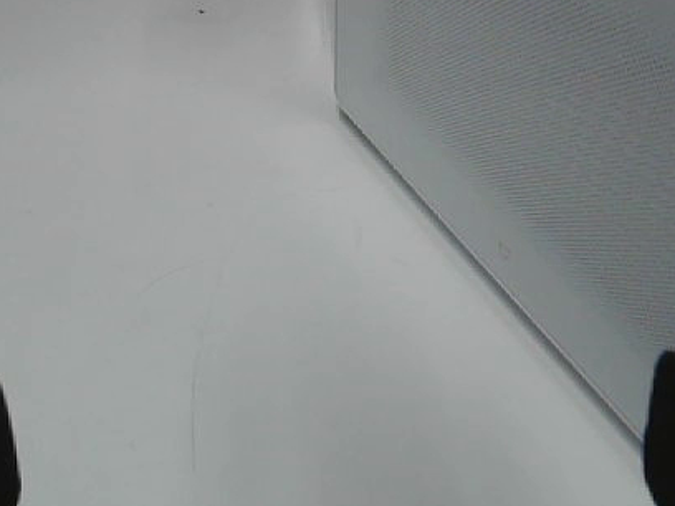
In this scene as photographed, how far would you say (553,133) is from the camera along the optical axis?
359 mm

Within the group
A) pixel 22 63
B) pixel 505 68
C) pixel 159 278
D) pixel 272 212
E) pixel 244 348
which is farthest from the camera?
pixel 22 63

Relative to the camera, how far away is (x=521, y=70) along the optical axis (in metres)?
0.361

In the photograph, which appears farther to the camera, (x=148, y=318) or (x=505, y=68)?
(x=148, y=318)

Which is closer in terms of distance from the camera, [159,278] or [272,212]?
[159,278]

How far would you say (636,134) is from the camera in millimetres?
316

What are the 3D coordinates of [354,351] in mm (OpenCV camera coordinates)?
(9, 52, 430)

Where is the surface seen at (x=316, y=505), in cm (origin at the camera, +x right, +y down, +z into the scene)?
(-1.0, 11.6, 37.7)

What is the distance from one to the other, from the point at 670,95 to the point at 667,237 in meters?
0.059

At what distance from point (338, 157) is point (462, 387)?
0.592ft

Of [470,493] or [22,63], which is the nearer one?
[470,493]

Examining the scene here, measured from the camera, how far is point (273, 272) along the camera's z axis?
0.465 meters

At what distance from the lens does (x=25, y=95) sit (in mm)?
567

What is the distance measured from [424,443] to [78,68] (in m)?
0.371

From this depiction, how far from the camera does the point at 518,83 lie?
1.205 ft

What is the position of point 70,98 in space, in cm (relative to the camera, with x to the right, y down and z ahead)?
(-18.4, -10.7, 56.4)

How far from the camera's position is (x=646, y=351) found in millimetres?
364

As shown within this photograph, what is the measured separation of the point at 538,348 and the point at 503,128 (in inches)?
4.73

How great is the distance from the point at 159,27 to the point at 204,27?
34 mm

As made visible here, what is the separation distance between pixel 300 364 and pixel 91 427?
107 mm

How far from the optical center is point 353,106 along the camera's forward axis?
1.735ft

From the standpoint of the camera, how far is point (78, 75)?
58.0 centimetres

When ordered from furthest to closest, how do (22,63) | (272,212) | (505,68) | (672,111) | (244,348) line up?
(22,63) > (272,212) > (244,348) > (505,68) > (672,111)
